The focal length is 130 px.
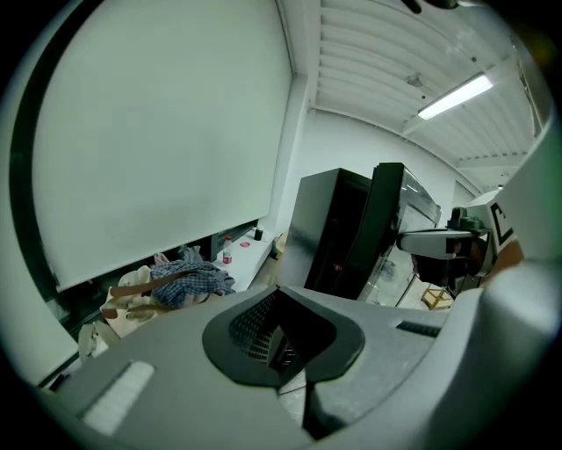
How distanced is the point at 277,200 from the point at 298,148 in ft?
3.121

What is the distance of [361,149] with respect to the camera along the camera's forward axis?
7.072 ft

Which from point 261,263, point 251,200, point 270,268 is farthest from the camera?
point 270,268

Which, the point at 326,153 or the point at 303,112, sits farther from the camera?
the point at 326,153

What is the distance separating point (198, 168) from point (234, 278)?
65.7 centimetres

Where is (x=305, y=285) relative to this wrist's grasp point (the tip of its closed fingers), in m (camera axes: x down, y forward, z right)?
(0.108, 0.206, 0.058)

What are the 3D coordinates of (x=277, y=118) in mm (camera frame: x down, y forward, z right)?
(-1065, 1161, -20)

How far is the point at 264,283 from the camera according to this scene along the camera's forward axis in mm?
1334

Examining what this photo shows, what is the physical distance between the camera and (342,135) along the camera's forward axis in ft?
7.107

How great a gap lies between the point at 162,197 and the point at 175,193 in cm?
5.9

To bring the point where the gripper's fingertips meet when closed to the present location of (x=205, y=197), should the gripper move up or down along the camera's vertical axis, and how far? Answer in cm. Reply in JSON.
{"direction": "up", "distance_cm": 18.4}

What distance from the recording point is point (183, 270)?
1.211 ft

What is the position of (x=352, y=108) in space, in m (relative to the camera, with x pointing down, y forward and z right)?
(-2.181, 1.892, 1.412)

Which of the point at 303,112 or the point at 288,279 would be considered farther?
the point at 303,112

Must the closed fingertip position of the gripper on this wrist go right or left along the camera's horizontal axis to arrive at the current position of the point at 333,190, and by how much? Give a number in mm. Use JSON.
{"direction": "right", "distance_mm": 103}

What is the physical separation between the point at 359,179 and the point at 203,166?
0.651 meters

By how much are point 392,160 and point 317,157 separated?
62.59 inches

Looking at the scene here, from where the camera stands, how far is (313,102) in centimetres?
190.5

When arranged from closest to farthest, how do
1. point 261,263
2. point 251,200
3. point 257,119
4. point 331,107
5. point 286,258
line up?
point 286,258 → point 257,119 → point 251,200 → point 261,263 → point 331,107

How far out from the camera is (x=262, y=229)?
1.419m

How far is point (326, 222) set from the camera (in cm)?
27.1

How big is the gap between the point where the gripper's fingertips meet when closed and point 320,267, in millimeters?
213

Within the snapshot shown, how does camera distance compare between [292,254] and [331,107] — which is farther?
[331,107]

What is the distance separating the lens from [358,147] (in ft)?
7.069

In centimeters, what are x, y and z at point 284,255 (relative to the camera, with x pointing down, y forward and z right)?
(16.7, 65.2, 2.5)

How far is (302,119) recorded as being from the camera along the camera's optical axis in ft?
5.325

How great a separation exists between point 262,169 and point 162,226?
3.182ft
